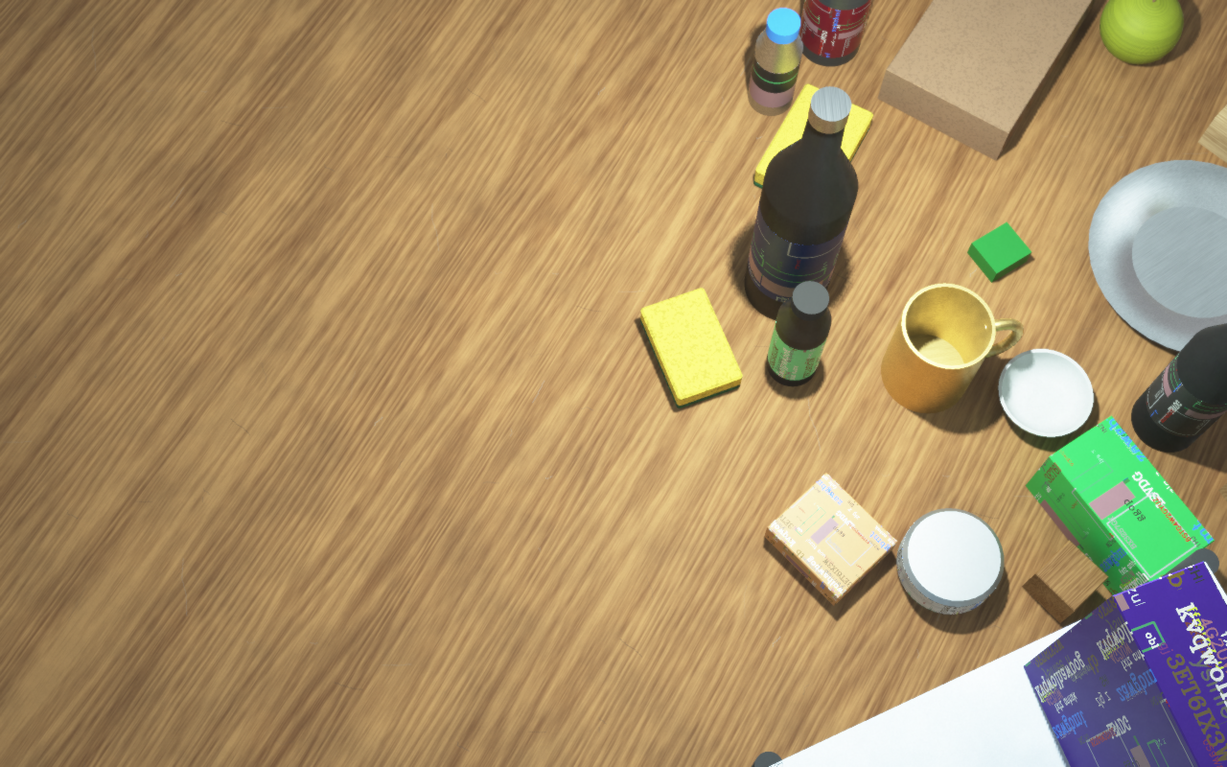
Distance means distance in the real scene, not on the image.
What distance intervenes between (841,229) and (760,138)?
0.801 feet

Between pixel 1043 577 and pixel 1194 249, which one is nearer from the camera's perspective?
pixel 1043 577

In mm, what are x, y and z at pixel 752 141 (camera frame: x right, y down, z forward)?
(133, -232, 1433)

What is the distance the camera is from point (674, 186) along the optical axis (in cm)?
141.4

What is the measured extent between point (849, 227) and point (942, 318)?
0.138 metres

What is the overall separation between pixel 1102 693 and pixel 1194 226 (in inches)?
26.80

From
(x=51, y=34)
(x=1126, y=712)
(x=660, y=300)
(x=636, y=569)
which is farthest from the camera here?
(x=51, y=34)

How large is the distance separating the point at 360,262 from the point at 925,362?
1.712ft

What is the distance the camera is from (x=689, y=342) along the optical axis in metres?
1.325

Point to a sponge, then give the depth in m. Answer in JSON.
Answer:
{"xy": [690, 348], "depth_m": 1.323}

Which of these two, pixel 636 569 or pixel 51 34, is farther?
pixel 51 34

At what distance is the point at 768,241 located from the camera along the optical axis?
1246mm

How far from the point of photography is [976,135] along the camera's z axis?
141.1 cm

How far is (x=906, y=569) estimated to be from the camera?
4.070 ft

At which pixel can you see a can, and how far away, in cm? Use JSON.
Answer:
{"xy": [950, 561], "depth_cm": 124.0}

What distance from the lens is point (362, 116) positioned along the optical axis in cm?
144.2

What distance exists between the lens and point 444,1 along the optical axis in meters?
1.493

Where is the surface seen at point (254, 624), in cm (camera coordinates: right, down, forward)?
(-30.1, 20.2, 125.2)

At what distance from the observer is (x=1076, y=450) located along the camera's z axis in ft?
4.047
